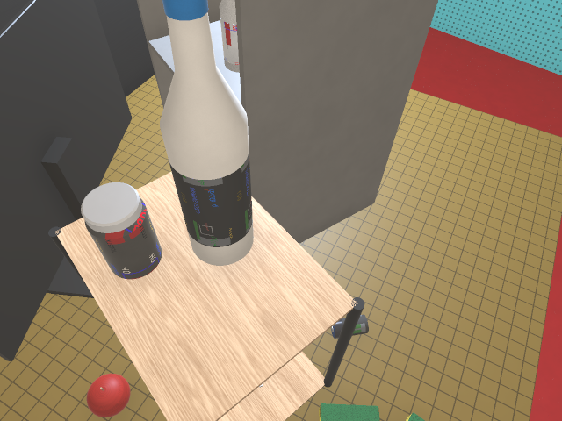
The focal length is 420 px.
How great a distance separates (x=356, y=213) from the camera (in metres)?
0.930

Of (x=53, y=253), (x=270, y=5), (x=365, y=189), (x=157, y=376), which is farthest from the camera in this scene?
(x=365, y=189)

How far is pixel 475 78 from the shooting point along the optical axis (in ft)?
8.408

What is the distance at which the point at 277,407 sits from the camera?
678mm

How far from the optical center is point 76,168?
677 mm

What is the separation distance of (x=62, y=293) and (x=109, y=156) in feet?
0.905

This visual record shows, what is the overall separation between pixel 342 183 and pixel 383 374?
0.347m

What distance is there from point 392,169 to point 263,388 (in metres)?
0.587

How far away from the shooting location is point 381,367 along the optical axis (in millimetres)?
726

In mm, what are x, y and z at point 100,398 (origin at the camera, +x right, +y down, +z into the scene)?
(-271, 282, 633)

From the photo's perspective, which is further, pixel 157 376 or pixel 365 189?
pixel 365 189

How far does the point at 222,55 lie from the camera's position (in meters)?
0.771

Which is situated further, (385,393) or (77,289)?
(77,289)

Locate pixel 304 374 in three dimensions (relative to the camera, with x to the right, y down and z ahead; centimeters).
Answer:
(3.9, 27.7, 71.0)

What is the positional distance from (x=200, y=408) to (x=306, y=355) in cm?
35.8

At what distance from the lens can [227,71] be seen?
74.2 centimetres

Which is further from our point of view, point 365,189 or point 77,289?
point 365,189

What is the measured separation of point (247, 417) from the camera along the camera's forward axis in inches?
26.33

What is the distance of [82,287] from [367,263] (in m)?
0.554

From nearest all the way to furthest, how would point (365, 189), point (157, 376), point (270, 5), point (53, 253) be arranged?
point (157, 376)
point (270, 5)
point (53, 253)
point (365, 189)

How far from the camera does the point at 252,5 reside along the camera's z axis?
433 mm

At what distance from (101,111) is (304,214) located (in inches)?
16.82

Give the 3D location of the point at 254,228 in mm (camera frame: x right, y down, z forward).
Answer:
(-33, 22, 527)
